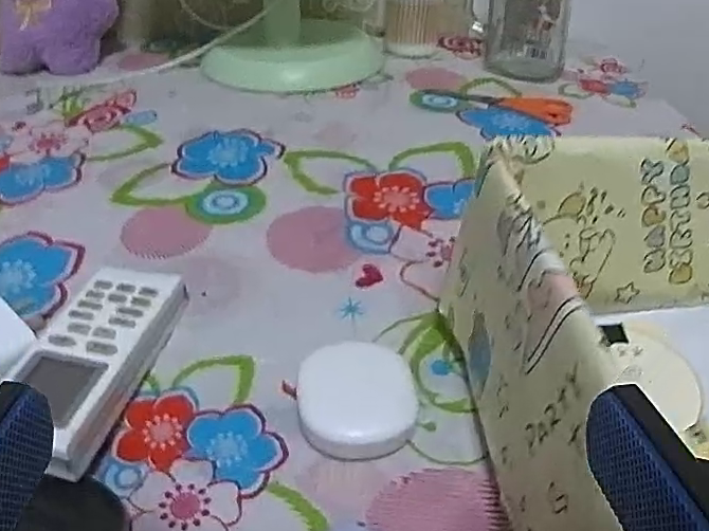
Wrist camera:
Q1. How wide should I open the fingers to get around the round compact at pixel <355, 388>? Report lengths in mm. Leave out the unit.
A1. 45

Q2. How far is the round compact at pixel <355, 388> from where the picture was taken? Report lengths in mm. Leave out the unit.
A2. 243

